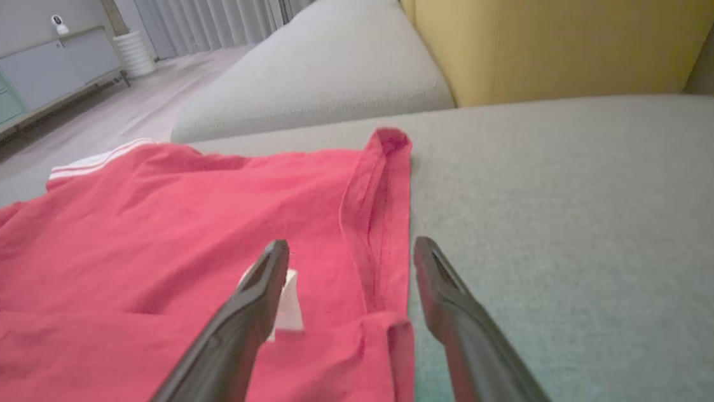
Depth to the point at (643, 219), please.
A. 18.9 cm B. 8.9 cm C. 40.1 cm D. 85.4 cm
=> A. 18.9 cm
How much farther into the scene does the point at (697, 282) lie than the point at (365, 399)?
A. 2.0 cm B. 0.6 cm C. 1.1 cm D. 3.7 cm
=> D. 3.7 cm
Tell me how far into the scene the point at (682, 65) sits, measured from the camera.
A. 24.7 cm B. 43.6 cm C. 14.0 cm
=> B. 43.6 cm
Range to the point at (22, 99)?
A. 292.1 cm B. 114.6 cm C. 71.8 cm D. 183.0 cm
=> D. 183.0 cm
